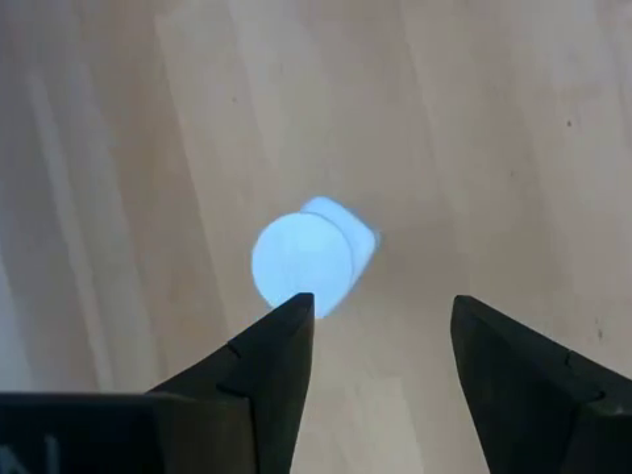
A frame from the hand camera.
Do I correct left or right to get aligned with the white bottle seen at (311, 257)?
It's left for the white bottle seen at (311, 257).
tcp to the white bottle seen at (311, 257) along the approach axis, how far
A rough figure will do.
Approx. 2 inches.
